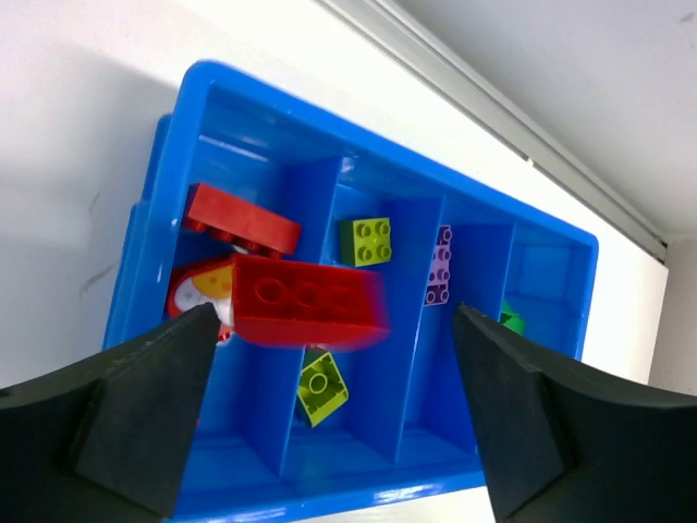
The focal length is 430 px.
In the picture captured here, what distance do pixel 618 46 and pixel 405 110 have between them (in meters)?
0.185

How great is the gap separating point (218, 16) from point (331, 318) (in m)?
0.205

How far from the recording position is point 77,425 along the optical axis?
7.5 centimetres

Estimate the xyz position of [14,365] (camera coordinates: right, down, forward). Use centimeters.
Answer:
(-16.7, 5.1, 20.8)

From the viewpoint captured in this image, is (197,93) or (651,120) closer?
(197,93)

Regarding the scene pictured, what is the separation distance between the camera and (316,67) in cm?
29.5

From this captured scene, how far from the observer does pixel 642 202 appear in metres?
0.611

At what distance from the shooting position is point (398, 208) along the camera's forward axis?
310 mm

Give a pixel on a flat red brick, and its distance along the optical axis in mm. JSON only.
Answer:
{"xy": [242, 223], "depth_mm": 231}

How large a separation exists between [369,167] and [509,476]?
0.183 m

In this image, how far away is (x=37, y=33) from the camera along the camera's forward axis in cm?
20.7

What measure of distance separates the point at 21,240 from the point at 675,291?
85.6 cm

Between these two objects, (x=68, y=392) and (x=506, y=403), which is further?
(x=506, y=403)

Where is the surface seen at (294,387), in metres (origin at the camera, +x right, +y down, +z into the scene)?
(-0.031, 0.067, 0.229)

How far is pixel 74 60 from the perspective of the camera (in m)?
0.215

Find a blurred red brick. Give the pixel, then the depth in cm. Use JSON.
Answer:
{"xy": [310, 304], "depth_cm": 16.9}

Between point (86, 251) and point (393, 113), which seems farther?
point (393, 113)

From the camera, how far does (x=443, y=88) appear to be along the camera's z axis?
0.382 m

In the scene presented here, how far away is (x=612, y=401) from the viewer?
64 millimetres
